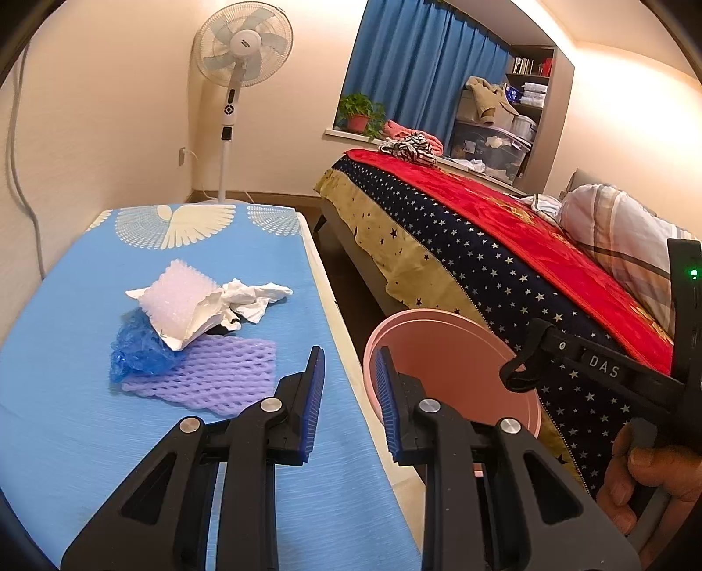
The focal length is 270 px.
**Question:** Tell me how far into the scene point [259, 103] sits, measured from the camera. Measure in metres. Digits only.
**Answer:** 1.145

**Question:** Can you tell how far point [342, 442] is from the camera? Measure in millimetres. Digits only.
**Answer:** 185

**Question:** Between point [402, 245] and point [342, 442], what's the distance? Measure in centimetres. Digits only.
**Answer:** 48.6

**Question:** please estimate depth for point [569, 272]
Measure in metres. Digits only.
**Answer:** 0.322

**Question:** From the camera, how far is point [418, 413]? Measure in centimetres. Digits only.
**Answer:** 7.4

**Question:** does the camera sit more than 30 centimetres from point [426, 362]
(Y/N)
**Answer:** Y

